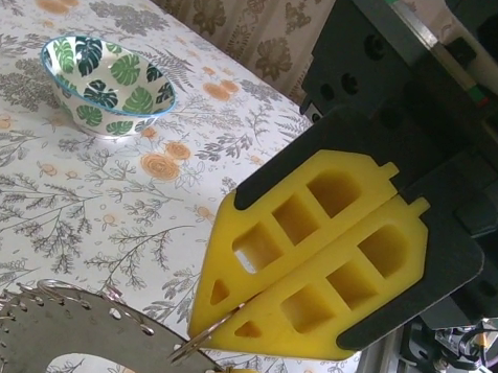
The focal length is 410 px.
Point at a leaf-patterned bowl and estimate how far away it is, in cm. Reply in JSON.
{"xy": [109, 89], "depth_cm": 42.4}
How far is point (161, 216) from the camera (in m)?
0.361
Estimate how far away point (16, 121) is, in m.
0.359
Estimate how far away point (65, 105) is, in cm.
35.4
